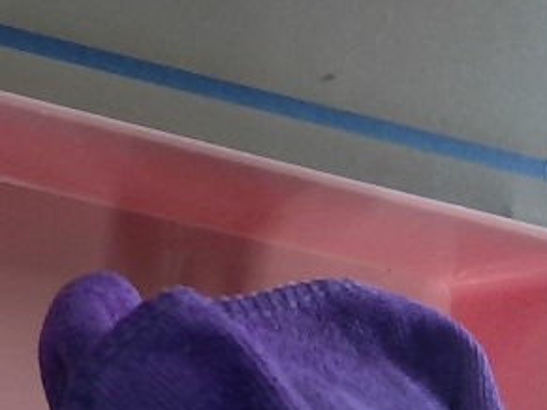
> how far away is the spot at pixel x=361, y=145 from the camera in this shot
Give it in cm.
Depth: 44.8 cm.
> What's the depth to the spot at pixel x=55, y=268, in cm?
Somewhere near 38.6 cm.
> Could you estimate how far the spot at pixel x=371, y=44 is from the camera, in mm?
458 mm.
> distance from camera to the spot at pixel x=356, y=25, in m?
It's roughly 0.456 m from the lens.
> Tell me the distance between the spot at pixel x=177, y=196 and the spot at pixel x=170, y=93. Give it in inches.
approx 2.7 in
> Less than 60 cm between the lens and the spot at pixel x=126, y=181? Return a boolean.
True
